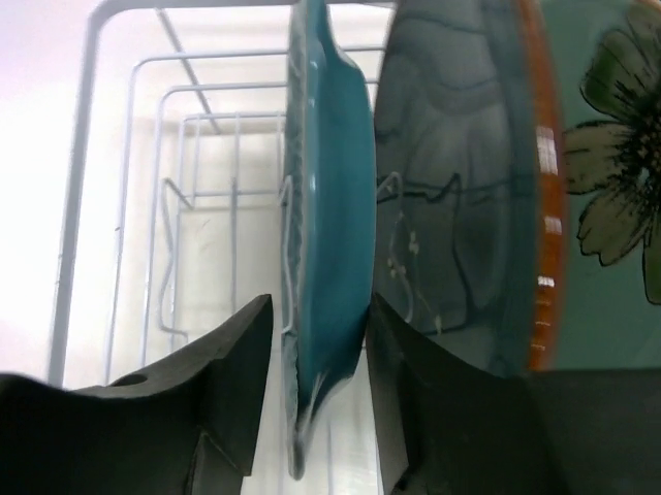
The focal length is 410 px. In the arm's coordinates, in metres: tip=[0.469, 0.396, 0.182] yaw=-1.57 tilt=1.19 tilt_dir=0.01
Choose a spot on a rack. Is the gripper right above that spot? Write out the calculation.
Rack: at (77, 206)
Going straight down, the gripper lands at: (318, 303)
Error right in the picture ≈ -0.118 m
Error up in the picture ≈ 0.053 m
Picture right, in the arm's axes = (cos(yaw), sin(yaw)) = (cos(-1.57), sin(-1.57)) = (0.001, -1.000)
Picture up, in the arm's axes = (-sin(yaw), cos(yaw)) = (1.000, 0.001)
Move = error right * picture right + error up * picture up = -0.118 * (0.001, -1.000) + 0.053 * (1.000, 0.001) = (0.053, 0.118) m
New position = tip + move = (0.469, 0.396) + (0.053, 0.118) = (0.522, 0.514) m
Distance to move = sqrt(0.053^2 + 0.118^2) = 0.129 m
Lined up (within 0.02 m)? 0.129 >= 0.02, so no
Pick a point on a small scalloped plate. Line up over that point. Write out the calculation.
Small scalloped plate: at (331, 206)
Going straight down, the gripper lands at: (318, 303)
Error right in the picture ≈ 0.006 m
Error up in the picture ≈ 0.022 m
Picture right, in the arm's axes = (cos(yaw), sin(yaw)) = (cos(-1.57), sin(-1.57)) = (0.001, -1.000)
Picture up, in the arm's axes = (-sin(yaw), cos(yaw)) = (1.000, 0.001)
Move = error right * picture right + error up * picture up = 0.006 * (0.001, -1.000) + 0.022 * (1.000, 0.001) = (0.022, -0.006) m
New position = tip + move = (0.469, 0.396) + (0.022, -0.006) = (0.491, 0.390) m
Distance to move = sqrt(0.022^2 + (-0.006)^2) = 0.023 m
Lined up to begin with (within 0.02 m)? 0.023 >= 0.02, so no
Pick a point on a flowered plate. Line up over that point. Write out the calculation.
Flowered plate: at (609, 155)
Going straight down, the gripper lands at: (318, 303)
Error right in the picture ≈ 0.106 m
Error up in the picture ≈ 0.050 m
Picture right, in the arm's axes = (cos(yaw), sin(yaw)) = (cos(-1.57), sin(-1.57)) = (0.001, -1.000)
Picture up, in the arm's axes = (-sin(yaw), cos(yaw)) = (1.000, 0.001)
Move = error right * picture right + error up * picture up = 0.106 * (0.001, -1.000) + 0.050 * (1.000, 0.001) = (0.050, -0.106) m
New position = tip + move = (0.469, 0.396) + (0.050, -0.106) = (0.519, 0.290) m
Distance to move = sqrt(0.050^2 + (-0.106)^2) = 0.117 m
Lined up to begin with (within 0.02 m)? 0.117 >= 0.02, so no
